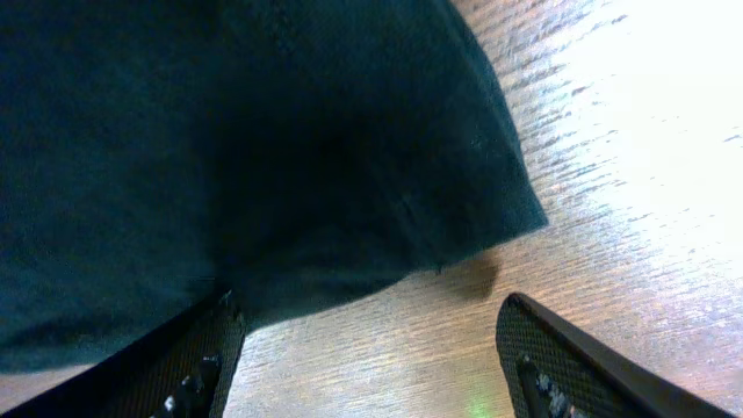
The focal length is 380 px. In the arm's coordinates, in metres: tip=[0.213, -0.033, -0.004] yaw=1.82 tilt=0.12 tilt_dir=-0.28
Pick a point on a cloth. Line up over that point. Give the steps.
Cloth: at (259, 145)
Going straight down, the gripper lands at: (370, 308)
Gap right in the image ≈ -0.022 m
Gap up in the image ≈ 0.050 m
Image right, in the arm's axes = (cos(yaw), sin(yaw)) = (cos(1.82), sin(1.82)) = (-0.247, 0.969)
Image up, in the arm's axes = (-sin(yaw), cos(yaw)) = (-0.969, -0.247)
Move = gap right · image right + gap up · image up = -0.022 · (-0.247, 0.969) + 0.050 · (-0.969, -0.247) = (-0.043, -0.034) m
Goal = tip + move = (0.213, -0.033) + (-0.043, -0.034) = (0.170, -0.067) m
Distance to move = √((-0.043)² + (-0.034)²) = 0.055 m
Lined up to begin with (within 0.02 m)? 0.055 ≥ 0.02, so no
